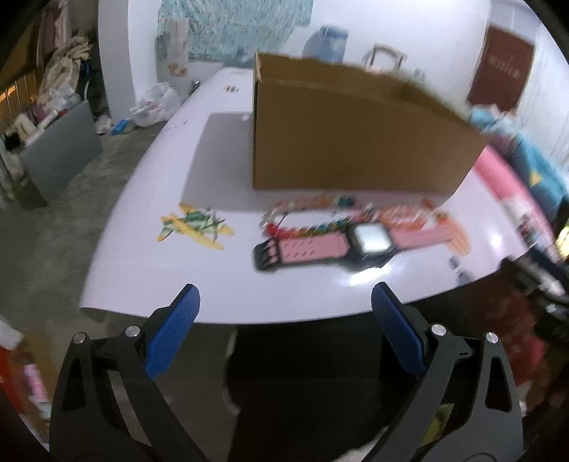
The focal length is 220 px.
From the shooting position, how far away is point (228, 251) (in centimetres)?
18.1

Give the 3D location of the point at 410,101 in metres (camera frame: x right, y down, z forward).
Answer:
(0.222, -0.221, 0.296)

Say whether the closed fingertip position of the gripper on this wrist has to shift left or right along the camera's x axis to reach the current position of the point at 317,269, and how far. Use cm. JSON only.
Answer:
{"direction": "right", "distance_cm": 2.7}

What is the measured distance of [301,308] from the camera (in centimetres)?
15.6

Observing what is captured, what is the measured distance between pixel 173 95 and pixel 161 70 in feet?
1.498

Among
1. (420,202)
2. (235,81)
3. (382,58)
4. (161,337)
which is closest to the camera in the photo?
(161,337)

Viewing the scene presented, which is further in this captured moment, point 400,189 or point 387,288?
point 400,189

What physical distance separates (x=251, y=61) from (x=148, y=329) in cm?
210.5

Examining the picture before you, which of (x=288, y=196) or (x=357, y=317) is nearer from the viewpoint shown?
(x=357, y=317)

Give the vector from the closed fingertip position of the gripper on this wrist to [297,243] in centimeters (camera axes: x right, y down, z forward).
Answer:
(0.9, -2.1, 3.8)

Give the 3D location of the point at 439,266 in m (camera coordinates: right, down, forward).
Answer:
(0.166, 0.044, 0.192)

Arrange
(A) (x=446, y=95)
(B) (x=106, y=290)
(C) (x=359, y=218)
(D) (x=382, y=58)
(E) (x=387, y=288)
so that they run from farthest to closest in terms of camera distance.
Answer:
(A) (x=446, y=95)
(D) (x=382, y=58)
(C) (x=359, y=218)
(B) (x=106, y=290)
(E) (x=387, y=288)

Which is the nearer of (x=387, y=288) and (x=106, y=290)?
(x=387, y=288)

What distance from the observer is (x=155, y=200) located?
0.670ft

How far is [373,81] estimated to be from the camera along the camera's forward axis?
1.057 ft

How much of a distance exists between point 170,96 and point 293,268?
5.708ft

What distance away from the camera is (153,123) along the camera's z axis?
4.025 feet

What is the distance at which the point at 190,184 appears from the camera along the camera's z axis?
0.736ft

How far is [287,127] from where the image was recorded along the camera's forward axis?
173 millimetres

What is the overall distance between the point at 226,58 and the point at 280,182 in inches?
78.90

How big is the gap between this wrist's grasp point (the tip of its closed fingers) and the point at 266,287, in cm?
3.9

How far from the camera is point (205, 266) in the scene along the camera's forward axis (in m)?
0.168

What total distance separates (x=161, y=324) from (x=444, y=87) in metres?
3.284

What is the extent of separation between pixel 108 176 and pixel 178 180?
1.094 m

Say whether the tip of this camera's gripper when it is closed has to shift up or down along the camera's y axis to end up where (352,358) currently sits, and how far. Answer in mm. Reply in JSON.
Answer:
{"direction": "down", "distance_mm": 62}

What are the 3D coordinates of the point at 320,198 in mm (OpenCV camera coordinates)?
(37, -29, 233)

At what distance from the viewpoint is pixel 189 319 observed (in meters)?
0.095
